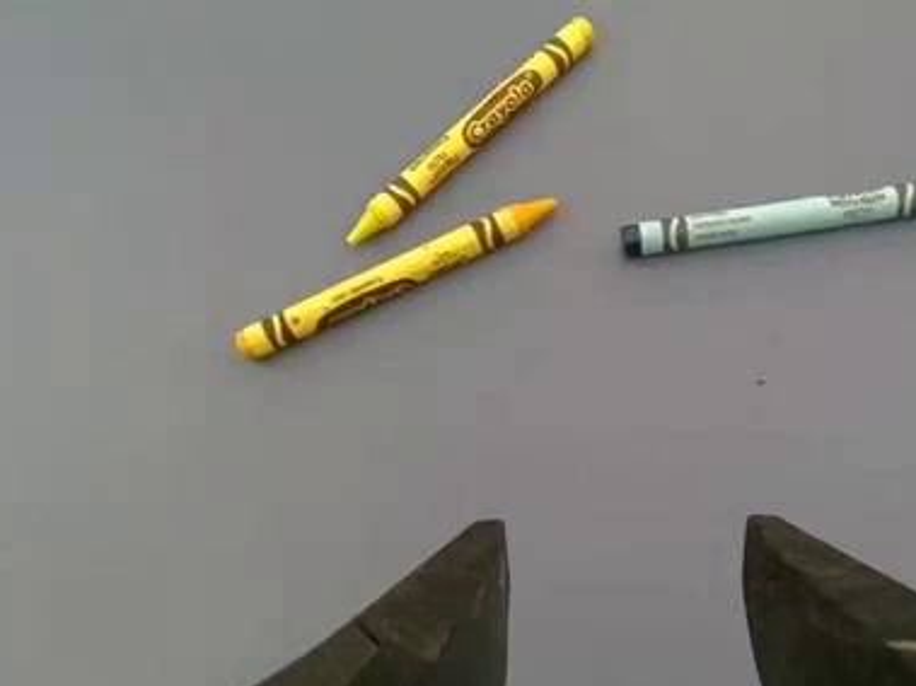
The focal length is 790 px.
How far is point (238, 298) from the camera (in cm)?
21.3
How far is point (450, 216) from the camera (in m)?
0.21
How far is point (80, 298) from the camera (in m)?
0.22
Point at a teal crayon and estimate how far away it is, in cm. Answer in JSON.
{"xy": [909, 201], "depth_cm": 20.0}
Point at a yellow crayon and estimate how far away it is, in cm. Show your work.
Pixel: (482, 237)
Edges: (240, 349), (555, 201)
Apparent span = √((555 − 240)² + (349 − 201)²) = 348 px
Physical span ≈ 9.0 cm
Distance from the camera = focal length × physical span ÷ apparent span = 790 × 9.0 ÷ 348 = 20.4 cm
